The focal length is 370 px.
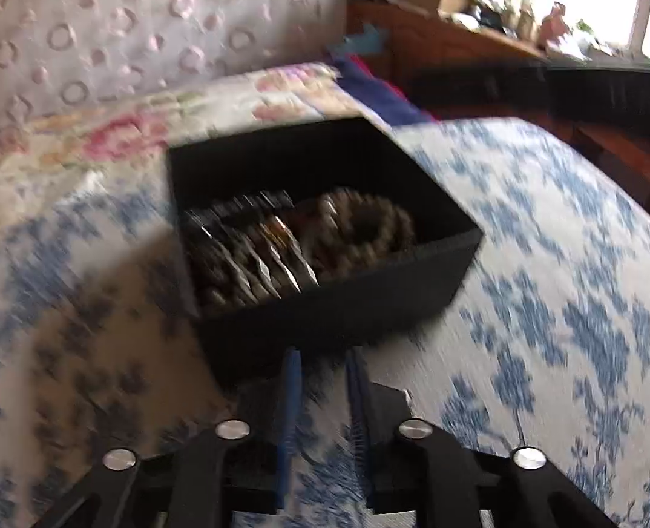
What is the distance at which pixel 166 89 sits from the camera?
1.729 metres

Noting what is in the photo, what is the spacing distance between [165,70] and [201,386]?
2004 millimetres

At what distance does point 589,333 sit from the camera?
0.185m

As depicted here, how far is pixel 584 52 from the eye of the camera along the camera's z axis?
1.096m

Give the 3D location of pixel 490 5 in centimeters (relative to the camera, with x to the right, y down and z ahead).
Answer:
(79.3, -123.7, 133.7)

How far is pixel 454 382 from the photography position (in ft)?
0.542

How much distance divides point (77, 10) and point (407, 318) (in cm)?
201.9

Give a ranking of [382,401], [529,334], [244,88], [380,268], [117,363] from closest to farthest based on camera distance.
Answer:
[382,401], [380,268], [117,363], [529,334], [244,88]

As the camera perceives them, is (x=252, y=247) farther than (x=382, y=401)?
Yes

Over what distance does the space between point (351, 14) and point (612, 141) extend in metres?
1.622

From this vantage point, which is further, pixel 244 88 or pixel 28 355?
pixel 244 88

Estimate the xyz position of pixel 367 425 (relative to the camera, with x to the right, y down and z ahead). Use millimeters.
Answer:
(10, 37, 81)

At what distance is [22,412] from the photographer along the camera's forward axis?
0.434ft

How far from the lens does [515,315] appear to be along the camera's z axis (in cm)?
19.4

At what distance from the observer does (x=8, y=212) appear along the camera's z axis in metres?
0.635

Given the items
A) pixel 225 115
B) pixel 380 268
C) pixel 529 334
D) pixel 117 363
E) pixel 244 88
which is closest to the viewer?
pixel 380 268

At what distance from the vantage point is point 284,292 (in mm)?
125

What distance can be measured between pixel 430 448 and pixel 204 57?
83.29 inches

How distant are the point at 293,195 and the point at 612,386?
0.764 ft

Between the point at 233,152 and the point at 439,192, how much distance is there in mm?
119

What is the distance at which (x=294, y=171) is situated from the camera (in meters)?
0.231

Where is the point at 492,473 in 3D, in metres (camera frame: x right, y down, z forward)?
(0.035, 0.044, 0.064)

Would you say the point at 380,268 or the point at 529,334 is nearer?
the point at 380,268
